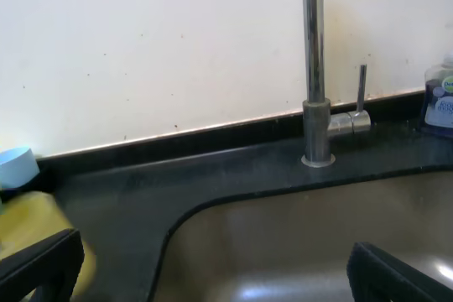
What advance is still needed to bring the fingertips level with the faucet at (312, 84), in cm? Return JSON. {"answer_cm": 29.9}
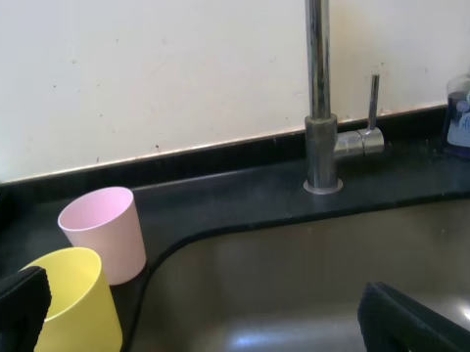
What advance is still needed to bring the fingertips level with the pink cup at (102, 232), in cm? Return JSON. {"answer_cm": 16.6}
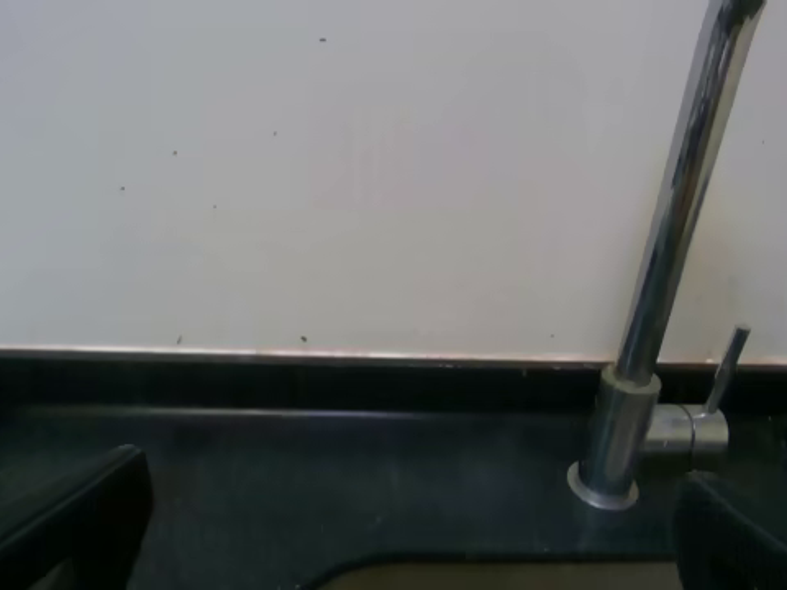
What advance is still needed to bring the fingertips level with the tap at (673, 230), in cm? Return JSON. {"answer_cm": 21.2}
